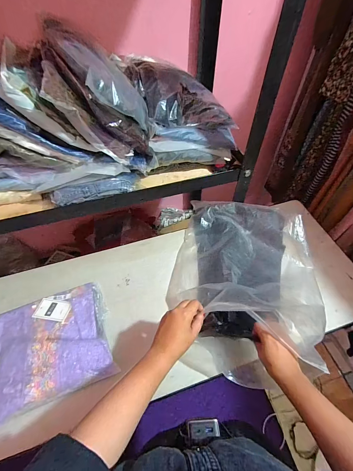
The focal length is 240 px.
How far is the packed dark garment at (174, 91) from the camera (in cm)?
70.6
